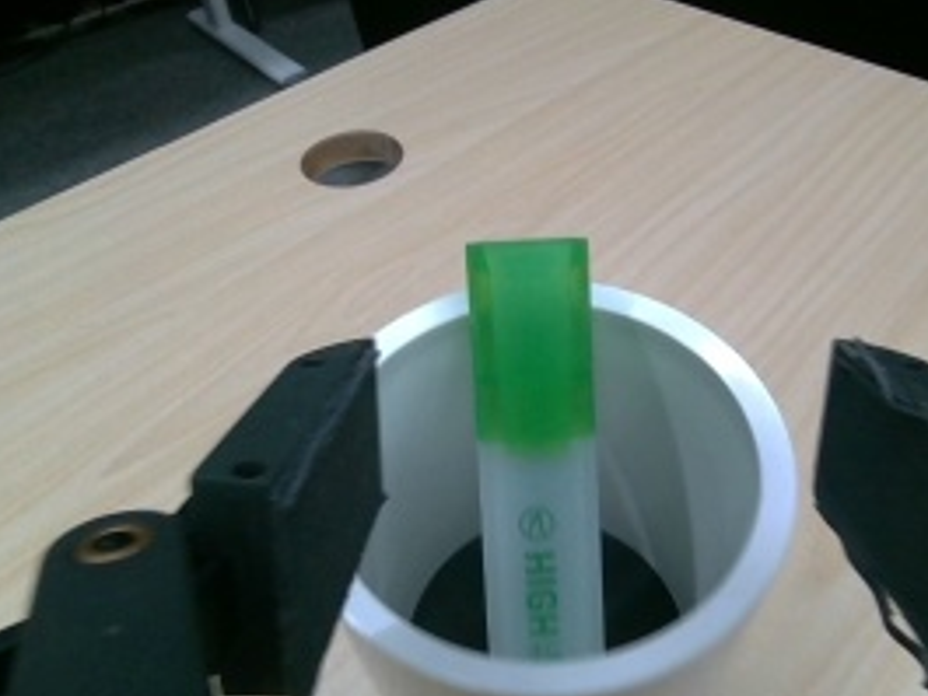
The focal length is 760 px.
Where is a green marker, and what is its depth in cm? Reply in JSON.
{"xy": [527, 274], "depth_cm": 13.0}
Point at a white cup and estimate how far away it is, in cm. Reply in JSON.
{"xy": [698, 484], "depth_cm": 16.7}
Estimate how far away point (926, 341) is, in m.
0.282
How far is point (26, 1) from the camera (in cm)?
192.9
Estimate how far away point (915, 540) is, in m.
0.080
